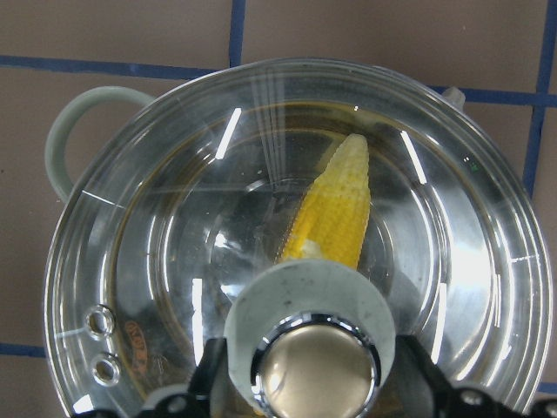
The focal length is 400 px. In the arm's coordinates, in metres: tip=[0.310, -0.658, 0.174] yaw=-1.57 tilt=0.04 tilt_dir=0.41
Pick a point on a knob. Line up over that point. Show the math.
Knob: pixel (313, 369)
Spot straight below the gripper: (311, 357)
Error right in the image ≈ 0.000 m
Error up in the image ≈ 0.005 m (as if seen from straight overhead; perspective puts the point's pixel below the landing spot)
Image right, in the arm's axes = (cos(yaw), sin(yaw)) = (cos(-1.57), sin(-1.57)) = (0.001, -1.000)
Image up, in the arm's axes = (-sin(yaw), cos(yaw)) = (1.000, 0.001)
Move = error right * image right + error up * image up = 0.000 * (0.001, -1.000) + 0.005 * (1.000, 0.001) = (0.005, 0.000) m
Target = tip + move = (0.310, -0.658) + (0.005, 0.000) = (0.315, -0.658) m
Length of the move = sqrt(0.005^2 + 0.000^2) = 0.005 m
Already lined up (within 0.02 m)? 0.005 < 0.02, so yes
